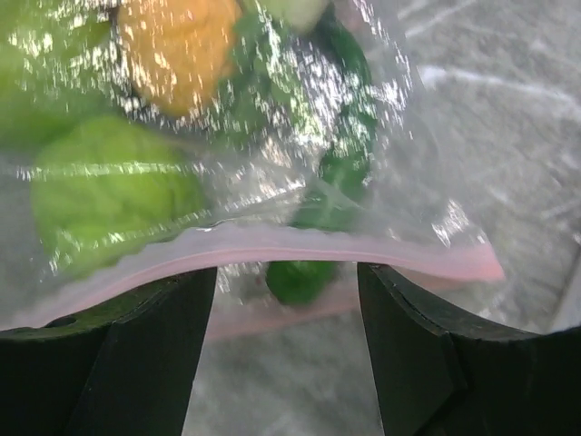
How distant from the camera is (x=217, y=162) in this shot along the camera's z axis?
17.8 centimetres

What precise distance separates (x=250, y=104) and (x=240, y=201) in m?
0.047

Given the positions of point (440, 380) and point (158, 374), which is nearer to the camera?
point (440, 380)

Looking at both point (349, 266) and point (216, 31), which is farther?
point (349, 266)

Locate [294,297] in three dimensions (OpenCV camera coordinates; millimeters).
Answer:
(-1, 40, 174)

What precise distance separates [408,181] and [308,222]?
6.3 centimetres

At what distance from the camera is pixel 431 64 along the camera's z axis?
0.660 feet

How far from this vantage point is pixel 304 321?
187 millimetres

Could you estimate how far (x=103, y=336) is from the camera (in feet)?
0.221

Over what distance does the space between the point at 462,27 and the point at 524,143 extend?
76mm

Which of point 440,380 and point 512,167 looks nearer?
point 440,380

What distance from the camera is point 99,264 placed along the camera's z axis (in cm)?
15.2

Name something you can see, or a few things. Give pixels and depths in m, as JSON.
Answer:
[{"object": "pinkish zip strip", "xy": [300, 243], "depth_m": 0.169}]

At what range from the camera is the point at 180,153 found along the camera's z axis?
16.5 centimetres

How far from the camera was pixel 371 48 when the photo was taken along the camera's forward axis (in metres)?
0.201

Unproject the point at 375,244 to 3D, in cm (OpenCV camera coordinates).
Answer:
(4.0, 1.5, 18.4)

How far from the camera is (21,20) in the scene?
137mm

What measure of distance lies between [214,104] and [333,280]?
0.346ft
